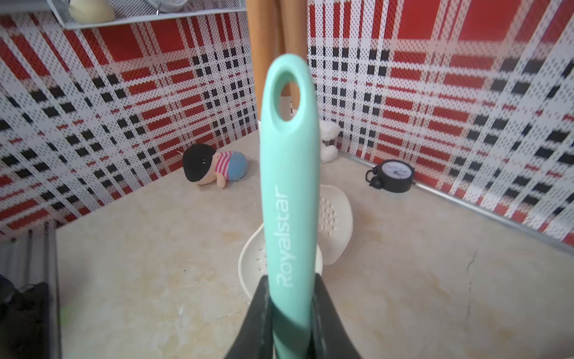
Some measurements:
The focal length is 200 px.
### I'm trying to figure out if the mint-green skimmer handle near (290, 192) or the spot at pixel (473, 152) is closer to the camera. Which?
mint-green skimmer handle near (290, 192)

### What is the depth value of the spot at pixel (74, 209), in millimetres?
567

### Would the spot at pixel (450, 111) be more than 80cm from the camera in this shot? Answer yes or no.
no

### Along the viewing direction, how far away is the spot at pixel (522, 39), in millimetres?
335

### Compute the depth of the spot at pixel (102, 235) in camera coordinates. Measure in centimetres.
48.8

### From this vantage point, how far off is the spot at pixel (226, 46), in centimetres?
68.9

